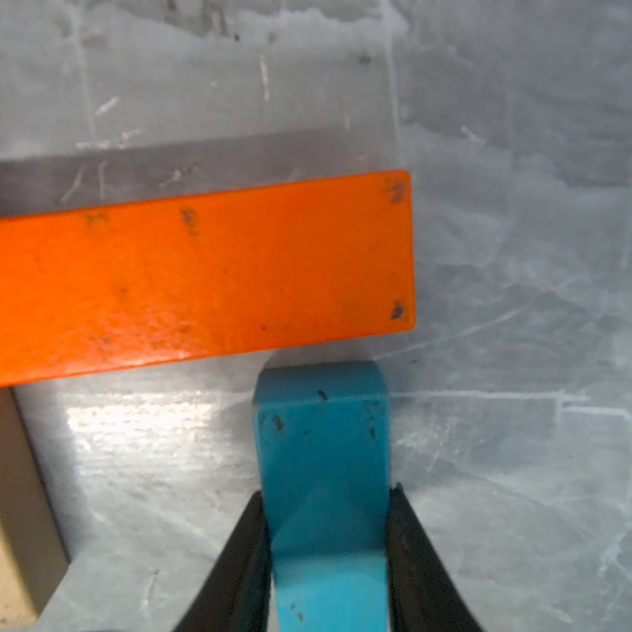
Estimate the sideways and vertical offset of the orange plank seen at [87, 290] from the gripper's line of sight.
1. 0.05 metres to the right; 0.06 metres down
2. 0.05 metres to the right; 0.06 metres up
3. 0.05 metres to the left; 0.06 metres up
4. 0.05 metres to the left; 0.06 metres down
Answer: 3
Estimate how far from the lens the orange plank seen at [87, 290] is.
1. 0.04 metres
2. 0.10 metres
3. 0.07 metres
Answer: 3
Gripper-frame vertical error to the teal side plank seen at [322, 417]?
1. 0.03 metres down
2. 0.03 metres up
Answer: 2
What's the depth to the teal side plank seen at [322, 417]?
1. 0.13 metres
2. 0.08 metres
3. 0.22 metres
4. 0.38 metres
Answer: 2
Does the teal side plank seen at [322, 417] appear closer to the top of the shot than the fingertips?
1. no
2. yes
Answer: 2
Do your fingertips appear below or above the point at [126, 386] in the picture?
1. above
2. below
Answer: 2
